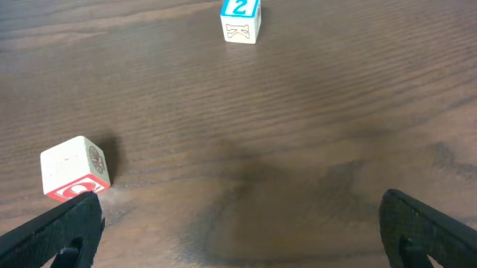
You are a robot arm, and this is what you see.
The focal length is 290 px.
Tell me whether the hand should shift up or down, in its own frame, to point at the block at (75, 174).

Down

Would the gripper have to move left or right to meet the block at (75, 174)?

Left

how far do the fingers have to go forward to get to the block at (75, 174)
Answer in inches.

About 2.8in

